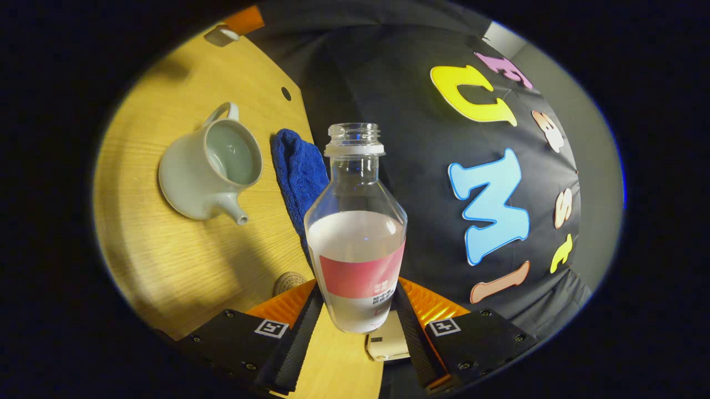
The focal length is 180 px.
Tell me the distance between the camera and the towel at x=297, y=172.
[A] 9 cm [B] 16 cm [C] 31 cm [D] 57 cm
C
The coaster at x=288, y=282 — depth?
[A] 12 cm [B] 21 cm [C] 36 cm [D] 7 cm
B
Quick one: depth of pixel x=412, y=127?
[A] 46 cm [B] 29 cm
A
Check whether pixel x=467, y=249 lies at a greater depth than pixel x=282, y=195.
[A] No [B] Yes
B
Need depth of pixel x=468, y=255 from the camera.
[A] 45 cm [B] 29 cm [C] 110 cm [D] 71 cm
A
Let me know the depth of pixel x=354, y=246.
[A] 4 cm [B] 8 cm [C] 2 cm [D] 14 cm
B
